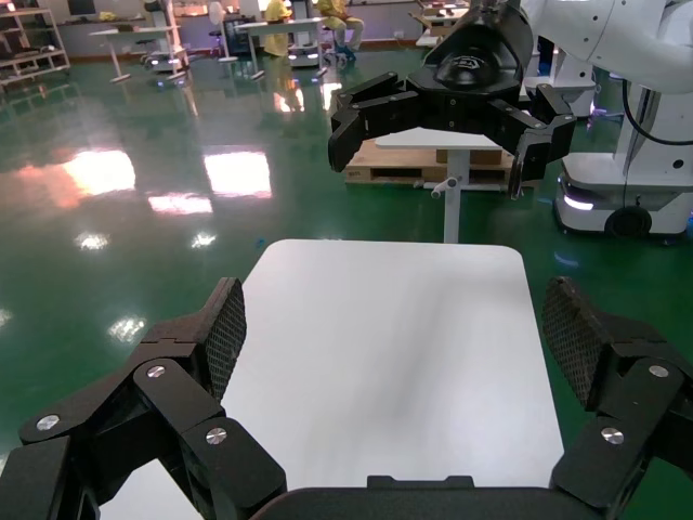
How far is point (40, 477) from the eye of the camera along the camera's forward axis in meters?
0.080

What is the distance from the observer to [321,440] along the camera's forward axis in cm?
54.3

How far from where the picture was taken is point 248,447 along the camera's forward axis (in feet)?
0.275

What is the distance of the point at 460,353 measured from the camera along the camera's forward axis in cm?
65.3

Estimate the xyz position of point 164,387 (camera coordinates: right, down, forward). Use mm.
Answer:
(-39, 27, 102)

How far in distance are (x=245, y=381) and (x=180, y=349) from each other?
520 mm

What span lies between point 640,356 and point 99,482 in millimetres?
126

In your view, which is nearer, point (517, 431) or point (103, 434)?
point (103, 434)

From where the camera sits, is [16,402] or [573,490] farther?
[16,402]

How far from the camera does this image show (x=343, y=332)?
686 mm

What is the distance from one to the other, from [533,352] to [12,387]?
168.2 cm

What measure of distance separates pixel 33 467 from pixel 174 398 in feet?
0.085

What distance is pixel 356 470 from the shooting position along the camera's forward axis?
0.511 metres

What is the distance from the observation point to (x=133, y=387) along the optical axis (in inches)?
4.26

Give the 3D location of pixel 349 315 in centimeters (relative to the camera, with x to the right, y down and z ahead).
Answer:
(0.4, 8.5, 71.5)

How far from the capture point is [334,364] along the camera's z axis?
2.092 feet

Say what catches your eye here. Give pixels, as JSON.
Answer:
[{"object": "small table", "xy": [437, 140]}]

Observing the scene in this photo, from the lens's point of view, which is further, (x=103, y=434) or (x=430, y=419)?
(x=430, y=419)
